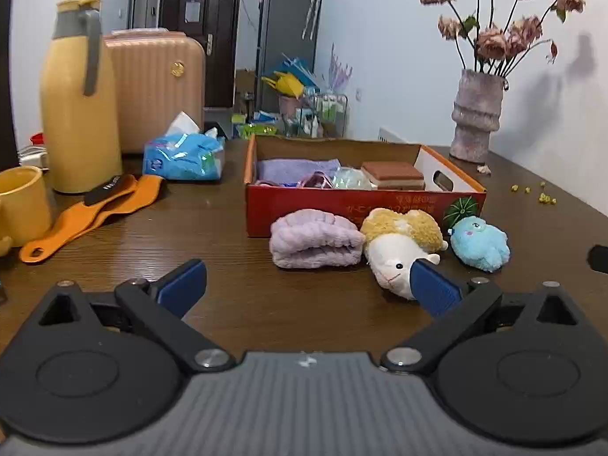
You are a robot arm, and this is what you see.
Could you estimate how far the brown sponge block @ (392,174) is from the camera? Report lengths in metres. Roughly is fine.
0.55
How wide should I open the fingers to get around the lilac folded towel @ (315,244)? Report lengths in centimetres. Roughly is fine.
7
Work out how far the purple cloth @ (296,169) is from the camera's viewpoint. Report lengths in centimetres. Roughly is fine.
52
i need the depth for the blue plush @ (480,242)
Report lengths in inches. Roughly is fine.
14
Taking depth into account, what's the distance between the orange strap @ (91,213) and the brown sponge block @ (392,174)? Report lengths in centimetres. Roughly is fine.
48
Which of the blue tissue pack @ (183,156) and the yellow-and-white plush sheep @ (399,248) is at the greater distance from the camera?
blue tissue pack
